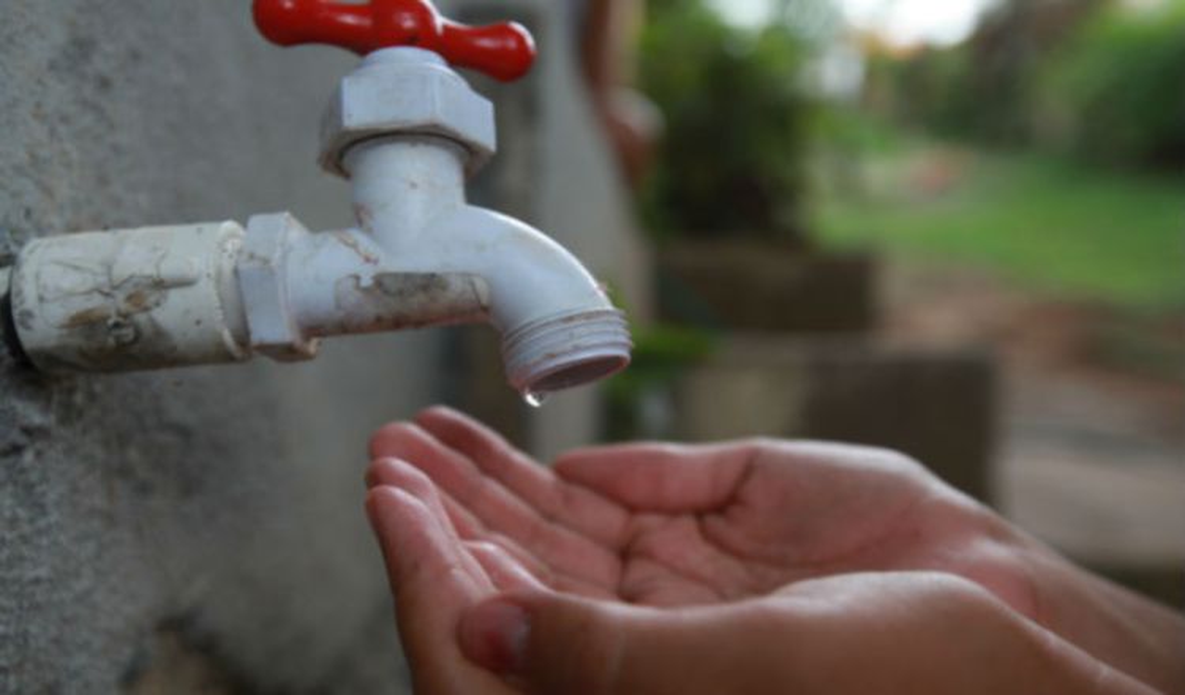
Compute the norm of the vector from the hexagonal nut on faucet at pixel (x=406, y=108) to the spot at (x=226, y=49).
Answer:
Roughly 8.6 cm.
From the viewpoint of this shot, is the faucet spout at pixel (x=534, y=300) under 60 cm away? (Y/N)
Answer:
Y
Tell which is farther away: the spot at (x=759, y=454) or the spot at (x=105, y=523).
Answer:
the spot at (x=759, y=454)
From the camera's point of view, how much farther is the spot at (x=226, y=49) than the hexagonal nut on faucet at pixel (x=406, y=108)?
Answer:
By about 6.2 cm.
